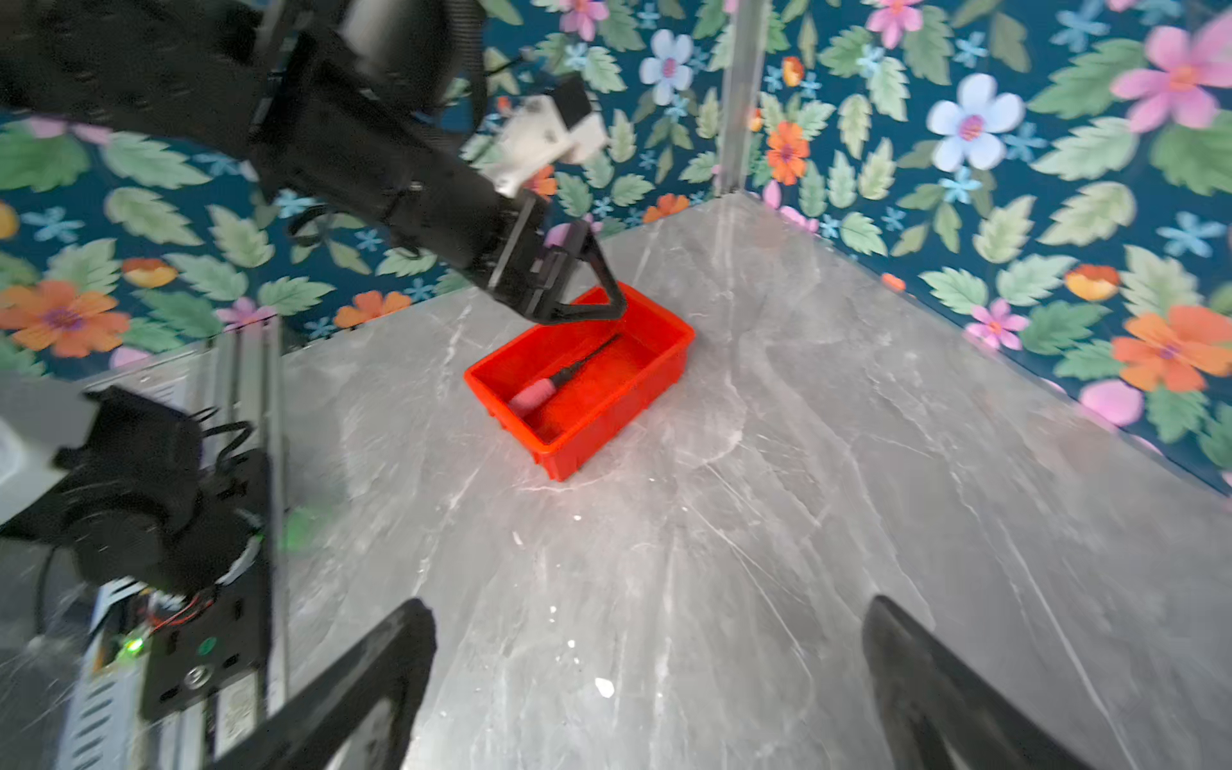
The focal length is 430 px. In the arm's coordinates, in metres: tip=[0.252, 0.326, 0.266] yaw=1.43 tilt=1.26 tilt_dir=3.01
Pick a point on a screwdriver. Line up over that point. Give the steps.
Screwdriver: pixel (541, 389)
Going straight down, the gripper lands: below the picture
Error right in the picture ≈ -0.102 m
Error up in the picture ≈ 0.286 m
Picture right, in the arm's axes = (cos(yaw), sin(yaw)) = (cos(1.43), sin(1.43)) = (0.140, 0.990)
Picture up, in the arm's axes = (-sin(yaw), cos(yaw)) = (-0.990, 0.140)
Move = error right × picture right + error up × picture up = -0.102 × (0.140, 0.990) + 0.286 × (-0.990, 0.140) = (-0.297, -0.061) m
New position = tip + move = (0.252, 0.326) + (-0.297, -0.061) = (-0.045, 0.265) m
Length of the move = √((-0.297)² + (-0.061)²) = 0.303 m
Lined up before the move (within 0.02 m)? 0.303 ≥ 0.02, so no
